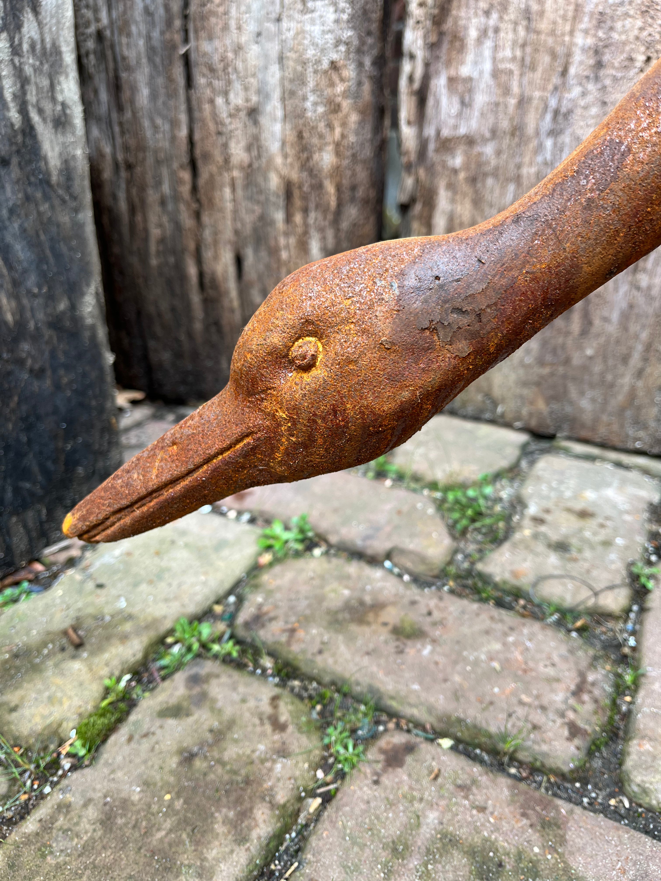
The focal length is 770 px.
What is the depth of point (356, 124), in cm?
52.7
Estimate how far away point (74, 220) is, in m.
0.434
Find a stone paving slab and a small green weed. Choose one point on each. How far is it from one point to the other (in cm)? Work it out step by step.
Stone paving slab: at (430, 657), depth ≈ 38.7 cm
Small green weed: at (192, 645), depth ≈ 39.9 cm
Gap in the image plane ≈ 12.1 cm
Depth gap = 39.9 − 38.7 = 1.2 cm
Total distance = √(gap in the image plane² + depth gap²) = √(12.1² + 1.2²) = 12.2 cm
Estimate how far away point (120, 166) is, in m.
0.566
